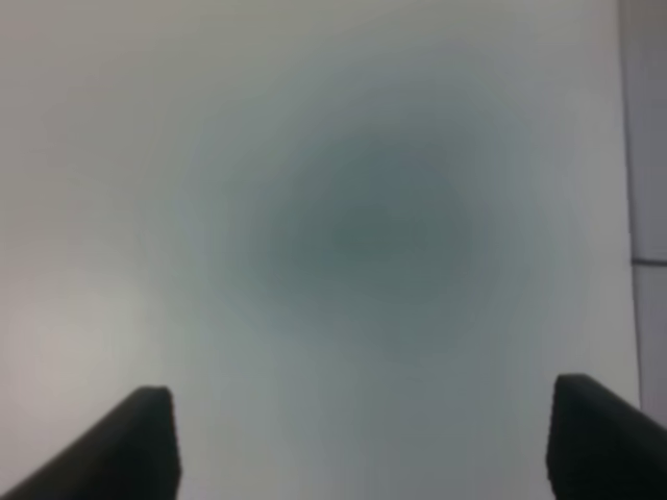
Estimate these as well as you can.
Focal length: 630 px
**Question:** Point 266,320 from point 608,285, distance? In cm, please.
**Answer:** 20.4

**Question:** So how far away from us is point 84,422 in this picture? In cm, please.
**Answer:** 33.1

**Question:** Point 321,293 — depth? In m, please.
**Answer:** 0.352

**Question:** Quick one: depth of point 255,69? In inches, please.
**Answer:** 13.5

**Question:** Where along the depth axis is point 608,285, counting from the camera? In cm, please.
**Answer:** 37.8

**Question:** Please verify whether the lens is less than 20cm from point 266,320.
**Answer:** no

